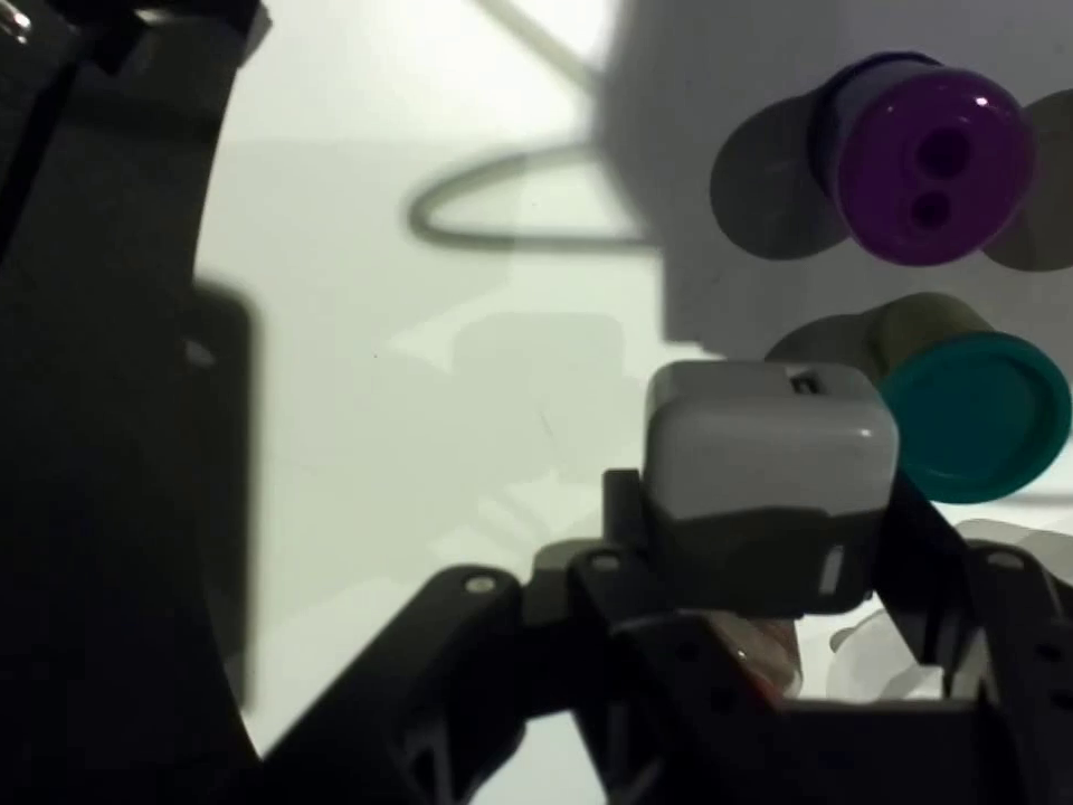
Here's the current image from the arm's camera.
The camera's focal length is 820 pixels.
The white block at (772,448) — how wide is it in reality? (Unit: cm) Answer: 4.6 cm
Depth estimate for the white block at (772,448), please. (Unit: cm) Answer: Looks like 14.8 cm.
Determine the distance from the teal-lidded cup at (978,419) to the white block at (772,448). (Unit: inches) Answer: Straight line: 4.2 in.
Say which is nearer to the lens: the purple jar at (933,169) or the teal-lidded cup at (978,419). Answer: The purple jar is nearer the lens.
